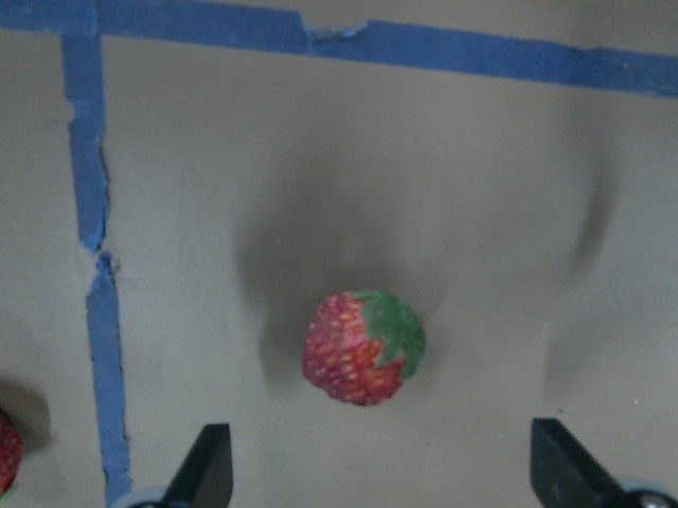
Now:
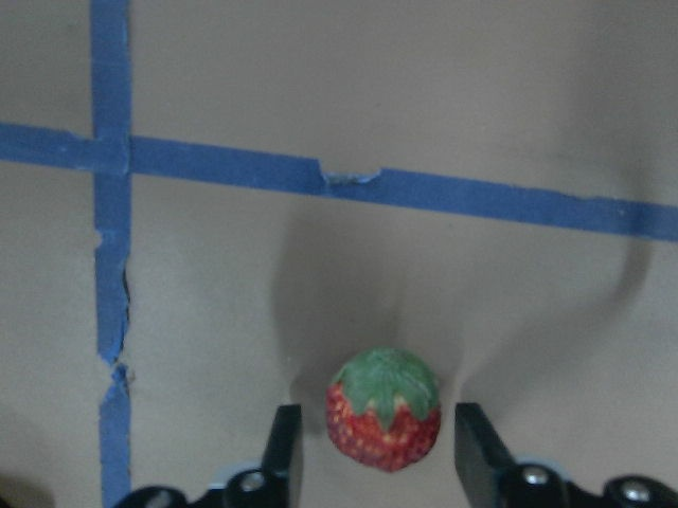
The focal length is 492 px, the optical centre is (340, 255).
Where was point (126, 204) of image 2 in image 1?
[98, 71]
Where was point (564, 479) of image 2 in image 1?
on the gripper
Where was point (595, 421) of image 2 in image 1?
[598, 302]
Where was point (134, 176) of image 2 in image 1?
[103, 37]
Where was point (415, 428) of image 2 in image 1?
moved
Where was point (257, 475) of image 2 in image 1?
on the gripper
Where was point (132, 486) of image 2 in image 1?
[125, 384]
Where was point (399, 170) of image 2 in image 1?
[387, 22]
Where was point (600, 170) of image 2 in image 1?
[602, 17]
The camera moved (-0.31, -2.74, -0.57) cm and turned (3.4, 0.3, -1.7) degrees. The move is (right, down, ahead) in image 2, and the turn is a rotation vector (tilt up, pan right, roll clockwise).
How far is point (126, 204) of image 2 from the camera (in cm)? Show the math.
Match in image 1: (98, 71)
Lens distortion: small
Corrected for the turn = (98, 71) rotated by (-3.4, -0.3, 1.7) degrees = (105, 96)
Shift in y = 96 - 204 = -108 px
Pixels from centre = 96 - 255 = -159 px
Depth = (focal length * move down - pixels from centre * move ahead) / shift = (492 * (-2.74) - (-159) * (-0.57)) / (-108) = (-1348.08 - 90.63) / (-108) = -1438.71 / (-108) = 13.3 cm
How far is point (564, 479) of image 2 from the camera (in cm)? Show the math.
Match in image 1: it moves with the camera, so can't triangulate
Depth ≈ 11.0 cm
